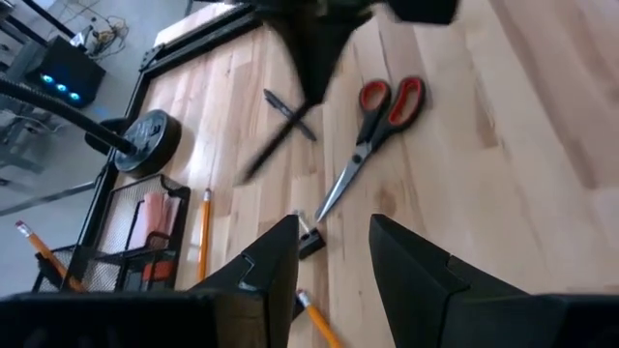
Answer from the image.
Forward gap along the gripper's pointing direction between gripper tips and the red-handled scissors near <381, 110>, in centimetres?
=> Approximately 27.0cm.
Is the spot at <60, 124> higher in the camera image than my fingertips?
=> Yes.
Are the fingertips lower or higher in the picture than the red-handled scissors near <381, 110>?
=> In the picture, the fingertips appear lower than the red-handled scissors near <381, 110>.
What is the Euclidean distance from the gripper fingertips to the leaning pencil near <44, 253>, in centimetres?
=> approx 37.9cm
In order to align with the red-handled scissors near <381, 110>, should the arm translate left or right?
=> My answer: right.
